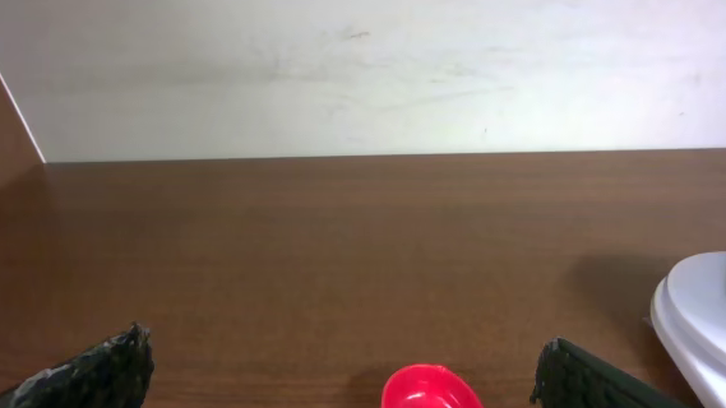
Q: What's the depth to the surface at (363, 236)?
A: 43.4 centimetres
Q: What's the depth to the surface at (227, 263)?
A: 40.3 centimetres
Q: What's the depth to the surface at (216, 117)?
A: 62.0 centimetres
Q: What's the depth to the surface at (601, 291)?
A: 35.0 centimetres
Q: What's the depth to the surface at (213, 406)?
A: 26.8 centimetres
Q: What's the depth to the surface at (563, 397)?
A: 8.9 centimetres
